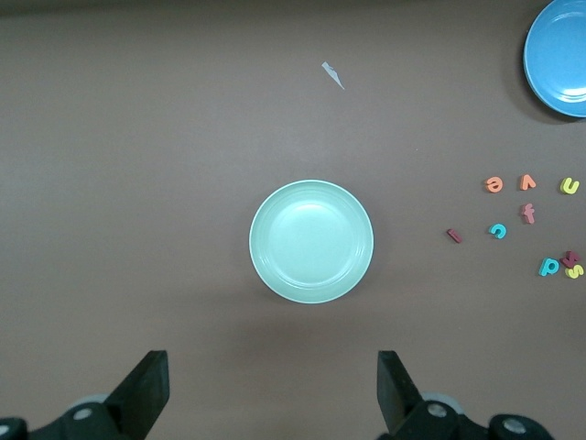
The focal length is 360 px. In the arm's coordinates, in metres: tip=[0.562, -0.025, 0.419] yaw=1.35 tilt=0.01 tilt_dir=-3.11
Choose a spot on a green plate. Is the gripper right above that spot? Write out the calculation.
Green plate: pixel (312, 242)
Where the gripper would land: (290, 241)
Offset right in the picture ≈ 0.036 m
Offset up in the picture ≈ -0.002 m
Picture right, in the arm's axes = (cos(yaw), sin(yaw)) = (cos(1.35), sin(1.35)) = (0.219, 0.976)
Picture up, in the arm's axes = (-sin(yaw), cos(yaw)) = (-0.976, 0.219)
Move = offset right × picture right + offset up × picture up = 0.036 × (0.219, 0.976) + (-0.002) × (-0.976, 0.219) = (0.010, 0.035) m
New position = tip + move = (0.562, -0.025) + (0.010, 0.035) = (0.572, 0.010) m
Distance to move = √(0.010² + 0.035²) = 0.036 m
Lined up (within 0.02 m)? 0.036 ≥ 0.02, so no
